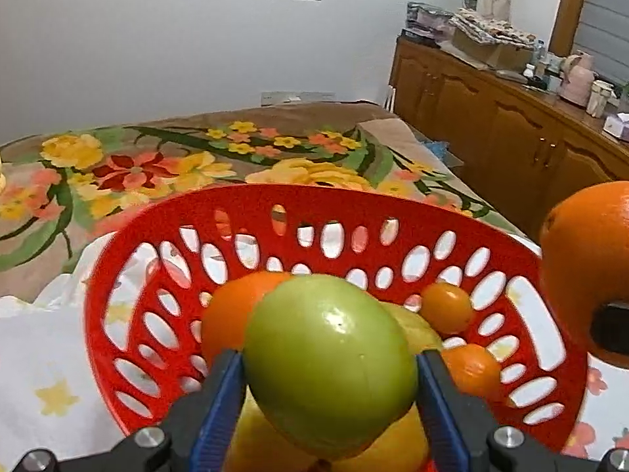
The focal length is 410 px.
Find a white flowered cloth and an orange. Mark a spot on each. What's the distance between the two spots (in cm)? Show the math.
White flowered cloth: pixel (8, 397), depth ≈ 19.5 cm
Orange: pixel (231, 310), depth ≈ 20.0 cm
Difference in the image plane ≈ 18.2 cm
Depth difference = 20.0 − 19.5 = 0.5 cm
Distance = √(difference in the image plane² + depth difference²) = √(18.2² + 0.5²) = 18.2 cm
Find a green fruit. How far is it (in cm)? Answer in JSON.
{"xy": [330, 362], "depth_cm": 9.8}
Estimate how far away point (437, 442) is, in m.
0.09
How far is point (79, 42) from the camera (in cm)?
141.6
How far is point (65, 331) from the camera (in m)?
0.25
